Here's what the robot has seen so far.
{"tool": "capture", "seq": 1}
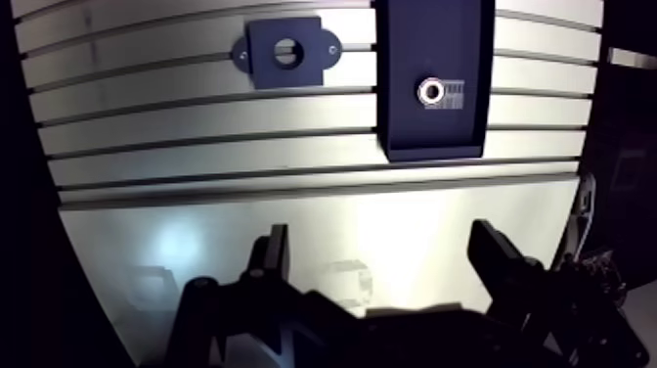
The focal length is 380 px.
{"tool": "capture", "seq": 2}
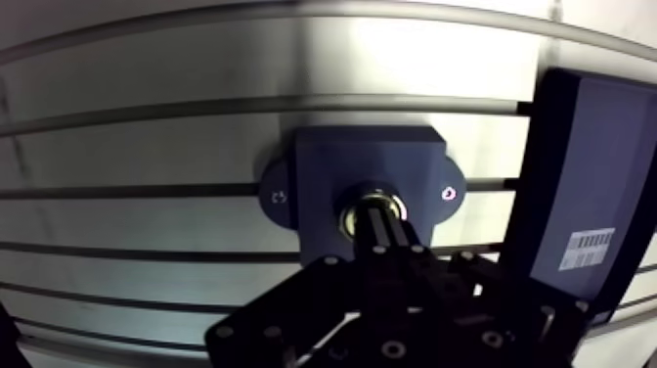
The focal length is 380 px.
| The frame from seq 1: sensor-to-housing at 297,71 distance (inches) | 15.1 |
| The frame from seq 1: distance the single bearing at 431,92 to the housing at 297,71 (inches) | 6.3 |
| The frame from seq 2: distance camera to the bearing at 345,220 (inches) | 7.3 |
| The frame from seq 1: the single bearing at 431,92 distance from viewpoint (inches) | 16.4 |
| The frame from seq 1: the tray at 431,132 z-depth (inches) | 17.4 |
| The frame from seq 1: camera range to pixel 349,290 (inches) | 21.7 |
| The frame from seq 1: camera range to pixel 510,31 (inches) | 15.2 |
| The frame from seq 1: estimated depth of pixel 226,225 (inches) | 19.1 |
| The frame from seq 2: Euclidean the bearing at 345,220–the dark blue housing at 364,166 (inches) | 1.1 |
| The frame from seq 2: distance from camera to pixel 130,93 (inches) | 7.3 |
